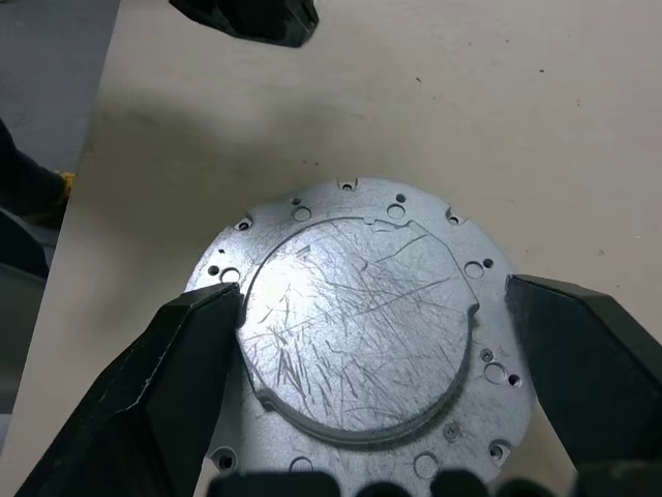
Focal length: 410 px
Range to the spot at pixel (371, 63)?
The depth of the spot at pixel (371, 63) is 19 centimeters.

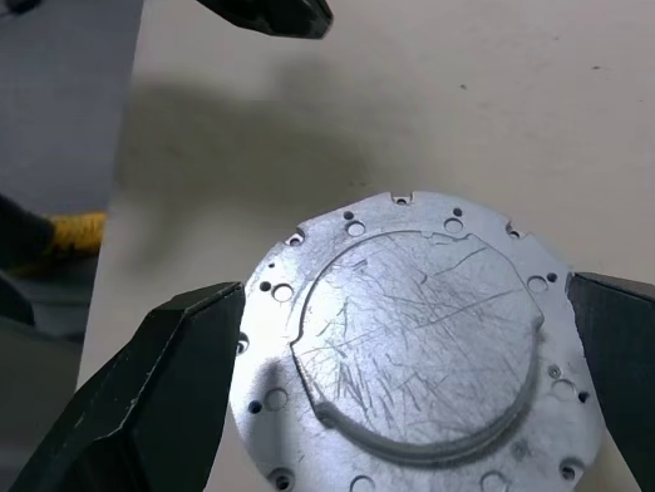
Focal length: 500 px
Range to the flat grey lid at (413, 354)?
The depth of the flat grey lid at (413, 354) is 10 centimeters.

